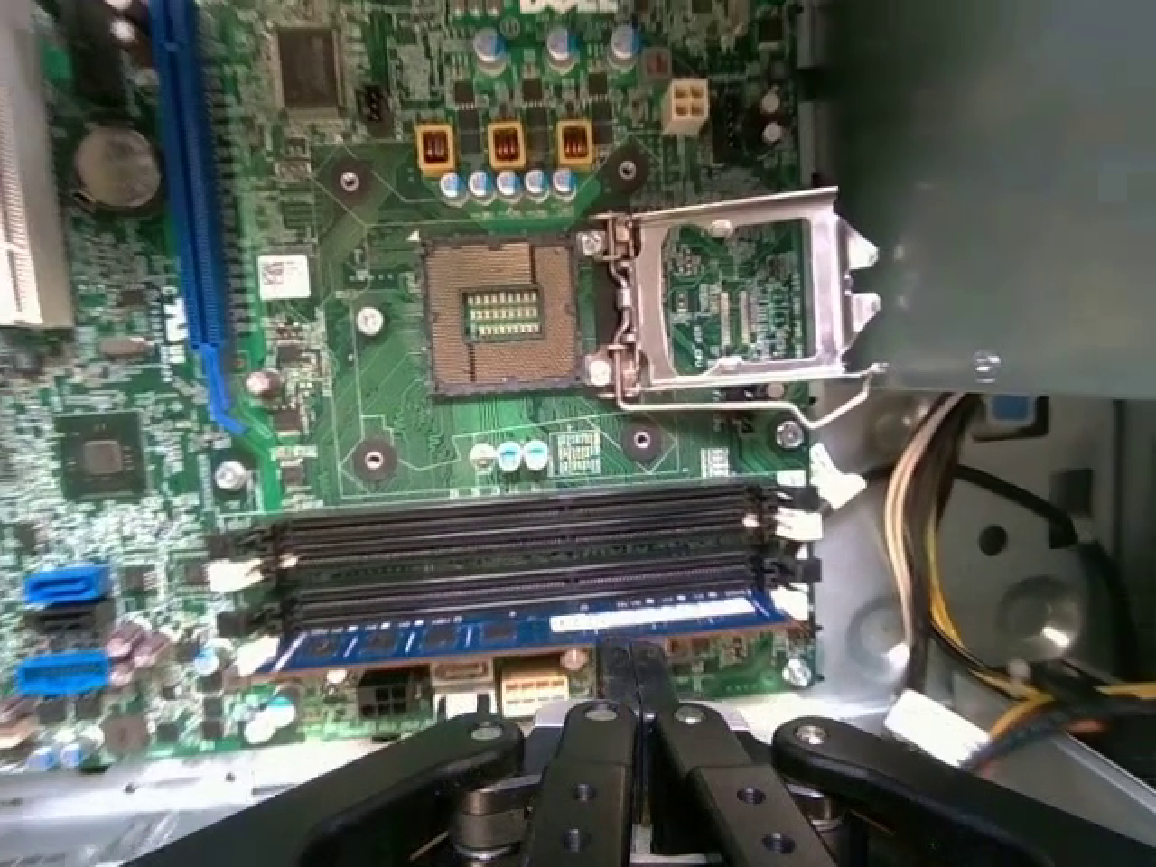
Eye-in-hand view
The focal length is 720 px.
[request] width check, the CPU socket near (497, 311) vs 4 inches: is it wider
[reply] No
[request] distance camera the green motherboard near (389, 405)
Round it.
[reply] Looking through the camera, the green motherboard near (389, 405) is about 8 inches away.
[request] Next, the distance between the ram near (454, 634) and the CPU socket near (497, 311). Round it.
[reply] The straight-line distance between the ram near (454, 634) and the CPU socket near (497, 311) is 3 inches.
